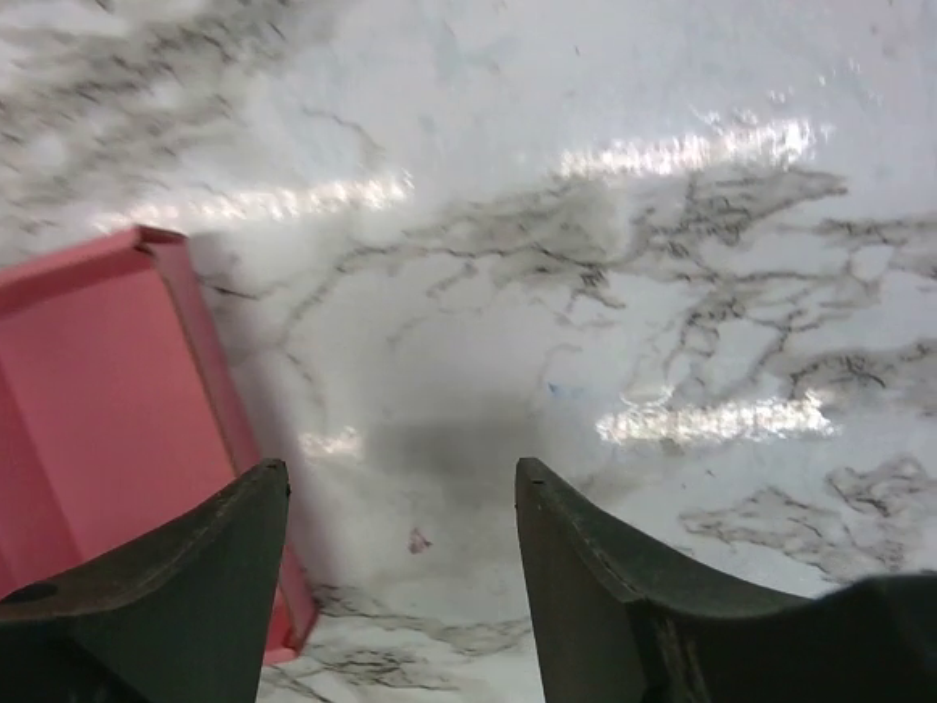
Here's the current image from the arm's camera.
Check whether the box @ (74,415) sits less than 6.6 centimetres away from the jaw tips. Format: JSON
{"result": false}
